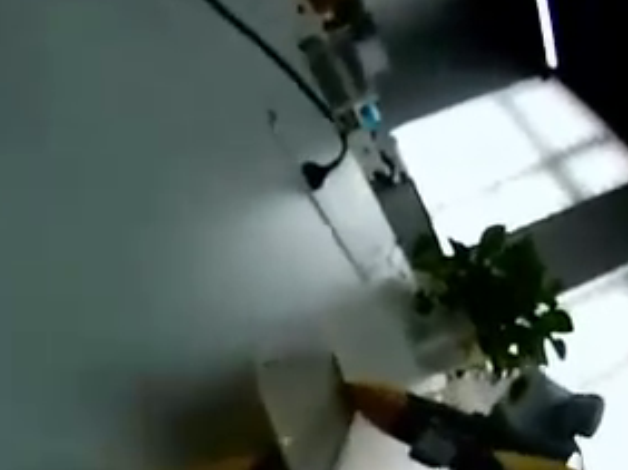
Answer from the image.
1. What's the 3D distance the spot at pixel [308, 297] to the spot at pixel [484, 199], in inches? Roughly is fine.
Best guess: 132 inches.
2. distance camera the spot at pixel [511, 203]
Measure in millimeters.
Roughly 3348 millimeters.
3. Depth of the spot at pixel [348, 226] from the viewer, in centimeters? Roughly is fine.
83 centimeters, roughly.
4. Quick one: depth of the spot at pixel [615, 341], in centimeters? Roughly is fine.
The depth is 233 centimeters.
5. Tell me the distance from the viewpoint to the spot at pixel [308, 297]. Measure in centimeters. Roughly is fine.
I'd say 45 centimeters.
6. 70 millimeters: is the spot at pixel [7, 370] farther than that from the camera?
Yes.
